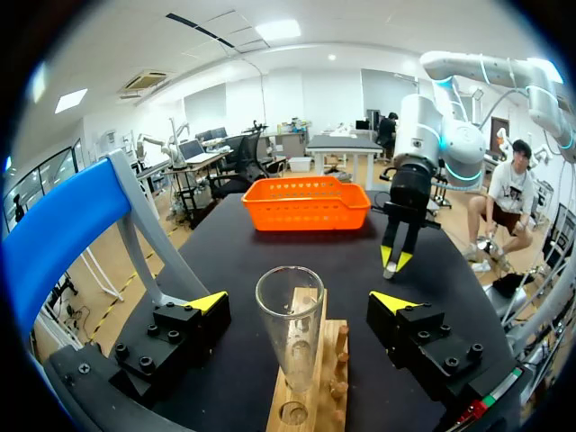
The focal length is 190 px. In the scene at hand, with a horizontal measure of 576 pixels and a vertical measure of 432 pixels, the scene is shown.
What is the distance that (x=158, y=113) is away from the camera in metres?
3.731

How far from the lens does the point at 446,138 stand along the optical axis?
0.866 ft

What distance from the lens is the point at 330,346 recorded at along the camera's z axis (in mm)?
203

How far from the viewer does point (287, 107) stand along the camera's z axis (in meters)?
4.256

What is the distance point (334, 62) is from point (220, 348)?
17.051 feet

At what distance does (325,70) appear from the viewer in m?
3.674

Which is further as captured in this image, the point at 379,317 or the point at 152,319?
the point at 152,319

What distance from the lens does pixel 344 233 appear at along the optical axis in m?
0.435

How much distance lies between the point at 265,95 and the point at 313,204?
5.315 metres

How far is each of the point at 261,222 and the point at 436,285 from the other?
1.315 feet

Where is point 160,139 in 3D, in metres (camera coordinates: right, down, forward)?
(-1.843, -1.150, 1.898)

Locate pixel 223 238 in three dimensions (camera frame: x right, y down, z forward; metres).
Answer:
(-0.184, 0.032, 0.452)

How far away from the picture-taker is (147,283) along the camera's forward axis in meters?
0.236

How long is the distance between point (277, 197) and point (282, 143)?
3386 mm

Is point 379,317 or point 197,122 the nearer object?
point 379,317

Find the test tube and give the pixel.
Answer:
[290, 327]

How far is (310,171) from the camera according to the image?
11.753 ft

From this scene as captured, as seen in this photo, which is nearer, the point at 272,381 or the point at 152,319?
the point at 272,381
